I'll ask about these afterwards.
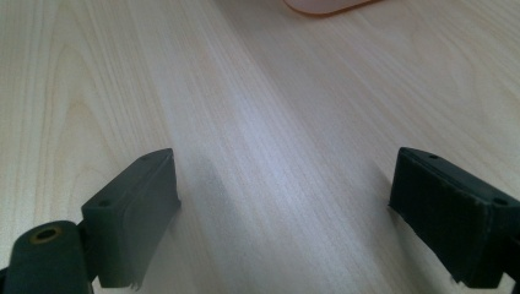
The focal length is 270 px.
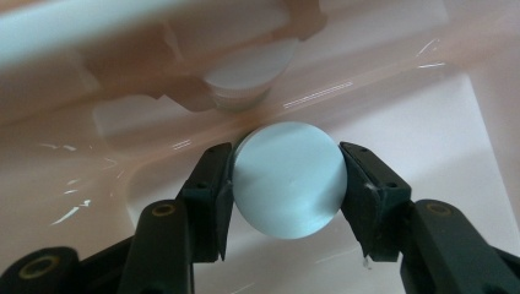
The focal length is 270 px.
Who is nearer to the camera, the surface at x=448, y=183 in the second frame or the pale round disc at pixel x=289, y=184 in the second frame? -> The pale round disc at pixel x=289, y=184 in the second frame is closest.
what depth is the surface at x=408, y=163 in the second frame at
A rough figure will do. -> About 15 cm.
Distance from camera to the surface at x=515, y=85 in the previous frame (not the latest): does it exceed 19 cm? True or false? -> false
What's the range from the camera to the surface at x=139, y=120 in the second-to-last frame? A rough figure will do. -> Around 12 cm.
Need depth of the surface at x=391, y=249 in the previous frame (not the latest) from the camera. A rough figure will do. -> Close to 9 cm.
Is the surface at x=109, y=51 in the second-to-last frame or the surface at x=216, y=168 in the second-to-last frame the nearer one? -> The surface at x=216, y=168 in the second-to-last frame is closer.
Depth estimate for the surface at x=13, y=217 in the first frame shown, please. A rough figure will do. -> 10 cm, roughly.
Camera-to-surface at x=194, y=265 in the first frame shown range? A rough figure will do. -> Looks like 9 cm.
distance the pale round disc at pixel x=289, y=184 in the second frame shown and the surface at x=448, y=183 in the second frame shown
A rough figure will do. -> About 12 cm apart.
